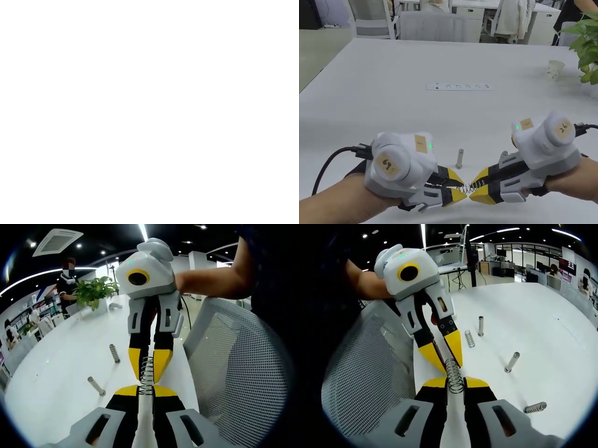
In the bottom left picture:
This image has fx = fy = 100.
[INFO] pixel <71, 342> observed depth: 40 cm.
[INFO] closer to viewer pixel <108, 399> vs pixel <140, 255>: Pixel <140, 255>.
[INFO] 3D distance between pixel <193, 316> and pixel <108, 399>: 265 cm.
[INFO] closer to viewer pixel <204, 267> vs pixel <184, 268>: Pixel <204, 267>.
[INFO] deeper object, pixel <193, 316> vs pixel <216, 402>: Pixel <193, 316>.
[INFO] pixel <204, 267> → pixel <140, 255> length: 465 cm.
